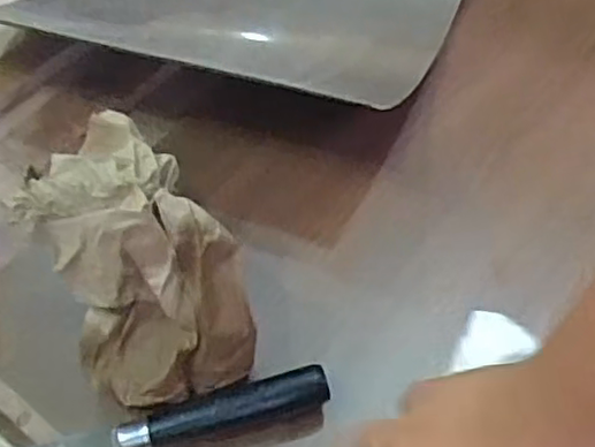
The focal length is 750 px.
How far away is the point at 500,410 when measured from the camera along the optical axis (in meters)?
0.314

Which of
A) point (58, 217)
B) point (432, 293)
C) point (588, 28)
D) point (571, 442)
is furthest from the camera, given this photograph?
point (588, 28)

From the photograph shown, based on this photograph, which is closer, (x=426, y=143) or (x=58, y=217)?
(x=58, y=217)

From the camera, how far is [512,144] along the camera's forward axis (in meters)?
0.611

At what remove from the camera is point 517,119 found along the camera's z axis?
0.627 metres

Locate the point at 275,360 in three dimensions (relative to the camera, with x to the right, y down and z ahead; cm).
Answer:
(-1.5, 9.2, 51.0)

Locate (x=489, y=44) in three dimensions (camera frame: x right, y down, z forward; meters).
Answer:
(0.170, -0.159, 0.660)

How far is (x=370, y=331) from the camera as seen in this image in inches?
20.64

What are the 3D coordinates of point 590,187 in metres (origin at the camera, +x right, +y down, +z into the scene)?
(0.229, -0.028, 0.578)

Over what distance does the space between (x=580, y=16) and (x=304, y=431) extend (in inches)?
18.28

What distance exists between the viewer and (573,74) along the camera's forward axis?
2.137 ft

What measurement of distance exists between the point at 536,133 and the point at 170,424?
37.6 centimetres

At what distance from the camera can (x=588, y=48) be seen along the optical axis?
2.181ft

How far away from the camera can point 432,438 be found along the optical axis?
1.129 ft

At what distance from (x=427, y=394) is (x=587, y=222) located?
0.247 meters

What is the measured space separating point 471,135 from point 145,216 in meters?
0.324

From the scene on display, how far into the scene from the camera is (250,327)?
1.430 ft

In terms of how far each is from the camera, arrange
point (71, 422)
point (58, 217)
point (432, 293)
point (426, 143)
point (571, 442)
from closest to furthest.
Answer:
point (571, 442) → point (58, 217) → point (71, 422) → point (432, 293) → point (426, 143)

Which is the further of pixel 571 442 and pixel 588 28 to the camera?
pixel 588 28

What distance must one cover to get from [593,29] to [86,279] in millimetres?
509

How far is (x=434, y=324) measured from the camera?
52.5cm

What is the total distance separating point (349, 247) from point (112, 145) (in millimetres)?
193

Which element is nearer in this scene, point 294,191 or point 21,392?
point 21,392
